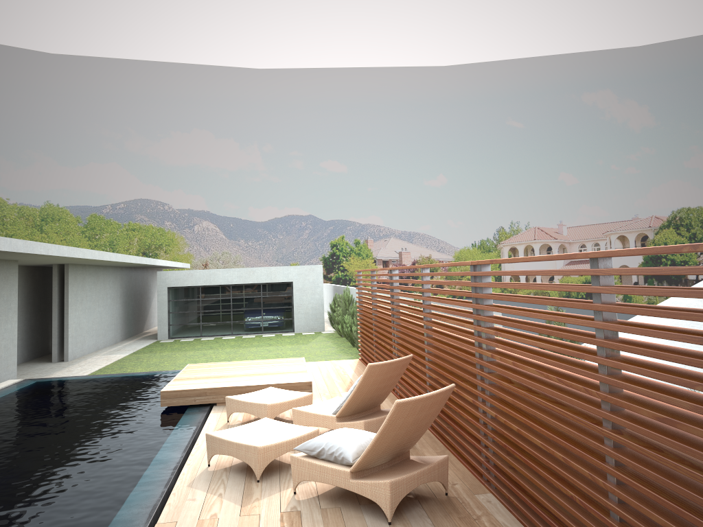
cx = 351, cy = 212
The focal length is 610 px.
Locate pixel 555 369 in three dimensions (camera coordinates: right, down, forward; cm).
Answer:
(123, 95, 366)

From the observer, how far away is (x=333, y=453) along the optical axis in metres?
4.51

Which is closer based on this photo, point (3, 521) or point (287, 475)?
point (3, 521)

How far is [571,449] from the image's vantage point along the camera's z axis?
3257mm

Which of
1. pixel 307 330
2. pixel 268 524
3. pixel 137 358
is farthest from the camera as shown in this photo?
pixel 307 330

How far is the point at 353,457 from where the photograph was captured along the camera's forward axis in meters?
4.40

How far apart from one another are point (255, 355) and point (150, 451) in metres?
12.2

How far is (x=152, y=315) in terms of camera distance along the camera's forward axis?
3092 centimetres

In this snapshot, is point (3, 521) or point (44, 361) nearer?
point (3, 521)

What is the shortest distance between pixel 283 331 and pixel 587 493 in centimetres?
2290

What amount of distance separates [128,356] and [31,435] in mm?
13062

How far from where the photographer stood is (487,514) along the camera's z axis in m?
4.14

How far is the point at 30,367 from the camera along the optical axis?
17487mm

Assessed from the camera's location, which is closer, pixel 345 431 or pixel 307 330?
pixel 345 431

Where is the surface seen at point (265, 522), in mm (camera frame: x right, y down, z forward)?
(-593, 2136, 4178)

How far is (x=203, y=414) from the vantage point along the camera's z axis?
7.61 m

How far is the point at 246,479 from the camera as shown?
509 centimetres

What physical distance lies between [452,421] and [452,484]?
33.7 inches

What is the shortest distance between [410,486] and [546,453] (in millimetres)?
1028

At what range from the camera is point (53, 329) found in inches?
730

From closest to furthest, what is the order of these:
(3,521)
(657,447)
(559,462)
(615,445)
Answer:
(657,447), (615,445), (559,462), (3,521)

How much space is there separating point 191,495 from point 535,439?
2734 mm

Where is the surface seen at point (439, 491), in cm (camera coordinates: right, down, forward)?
(67, 213, 462)
